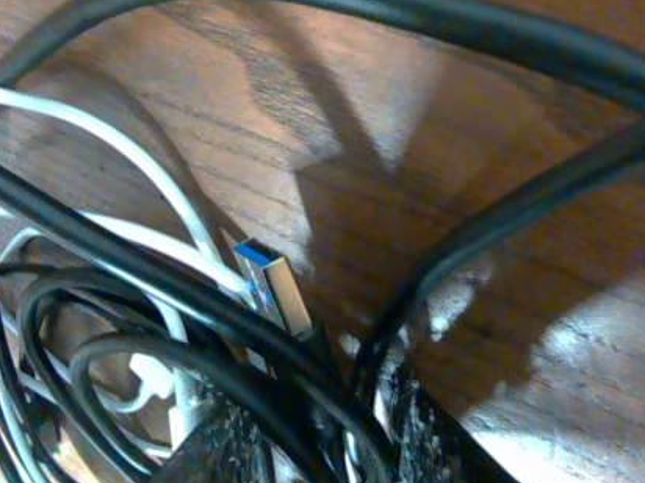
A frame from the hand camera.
the point at (465, 377) distance from lens - 87 mm
the point at (196, 119) depth value - 88 mm
the point at (439, 297) vs the point at (110, 205) nearer - The point at (439, 297)
the point at (606, 480) z distance from camera - 83 mm
3D distance between the point at (606, 480) and the point at (465, 377) - 27 mm
